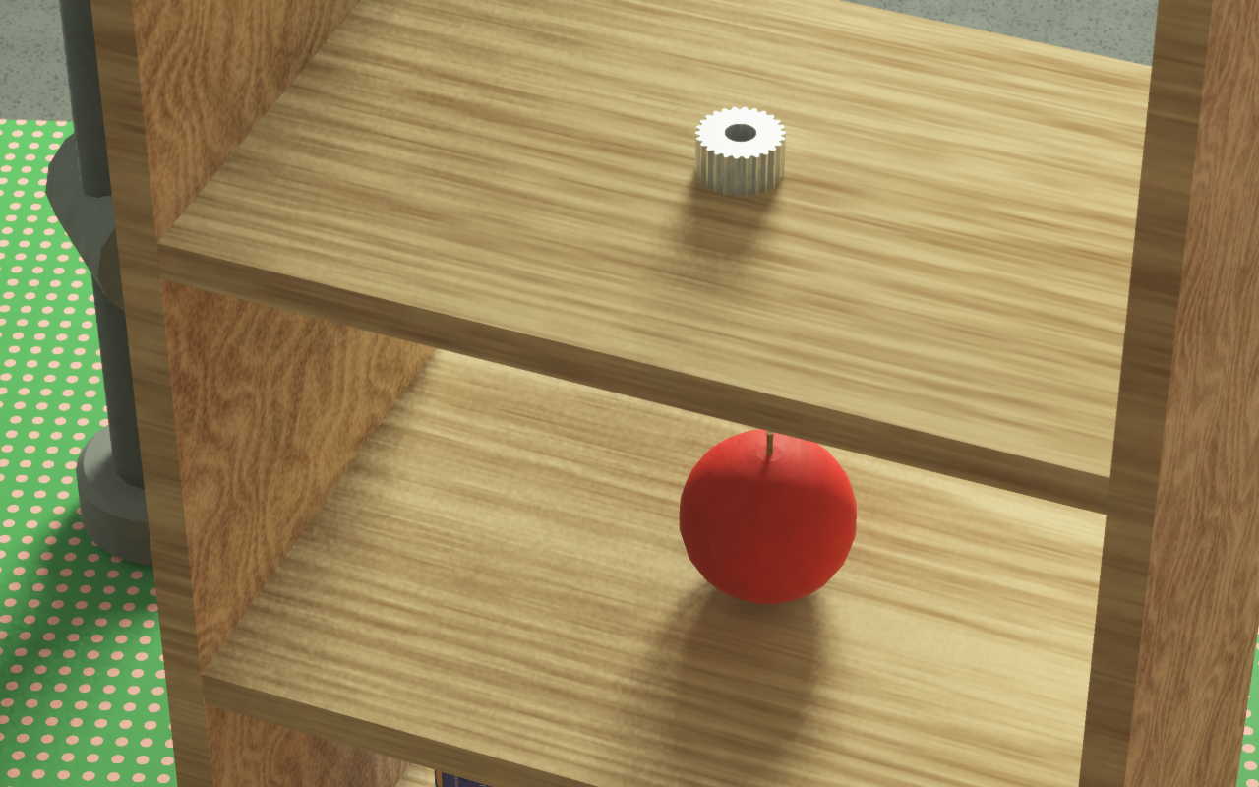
Camera distance of the gear near <740, 151> (feet)?
approx. 4.3 ft
What's the camera's distance to the spot at pixel <498, 427> (feet)?
approx. 5.0 ft
please estimate depth for the spot at pixel <92, 481>
(in feet)
approx. 5.9 ft
Tell me if the spot at pixel <830, 151> is nearer to the camera than 9.6 ft.
yes
Range to the spot at pixel <887, 282> (feet)?
approx. 4.2 ft
Can you measure the spot at pixel <729, 577> to the gear near <740, 151> (feet)?
approx. 0.6 ft
